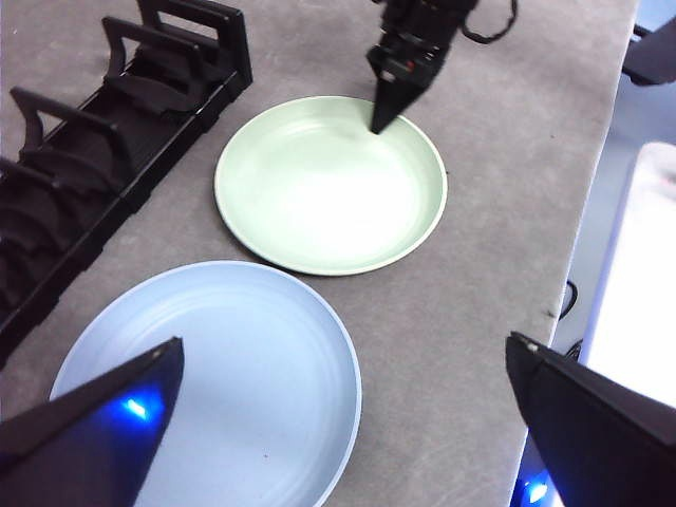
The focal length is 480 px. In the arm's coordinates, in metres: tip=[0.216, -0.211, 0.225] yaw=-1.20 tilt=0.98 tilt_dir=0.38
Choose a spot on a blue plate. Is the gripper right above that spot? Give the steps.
Blue plate: pixel (212, 391)
Spot straight below the gripper: (353, 490)
Error right in the picture ≈ -0.097 m
Error up in the picture ≈ 0.062 m
Picture right, in the arm's axes = (cos(yaw), sin(yaw)) = (cos(-1.20), sin(-1.20)) = (0.362, -0.932)
Picture up, in the arm's axes = (-sin(yaw), cos(yaw)) = (0.932, 0.362)
Move = error right × picture right + error up × picture up = -0.097 × (0.362, -0.932) + 0.062 × (0.932, 0.362) = (0.023, 0.113) m
Target = tip + move = (0.216, -0.211) + (0.023, 0.113) = (0.239, -0.098) m
Length of the move = √(0.023² + 0.113²) = 0.115 m
Lined up (within 0.02 m)? 0.115 ≥ 0.02, so no
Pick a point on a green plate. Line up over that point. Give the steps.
Green plate: pixel (326, 190)
Spot straight below the gripper: (353, 490)
Error right in the picture ≈ -0.020 m
Error up in the picture ≈ 0.246 m
Picture right, in the arm's axes = (cos(yaw), sin(yaw)) = (cos(-1.20), sin(-1.20)) = (0.362, -0.932)
Picture up, in the arm's axes = (-sin(yaw), cos(yaw)) = (0.932, 0.362)
Move = error right × picture right + error up × picture up = -0.020 × (0.362, -0.932) + 0.246 × (0.932, 0.362) = (0.222, 0.108) m
Target = tip + move = (0.216, -0.211) + (0.222, 0.108) = (0.438, -0.103) m
Length of the move = √(0.222² + 0.108²) = 0.247 m
Lined up before the move (within 0.02 m)? 0.247 ≥ 0.02, so no
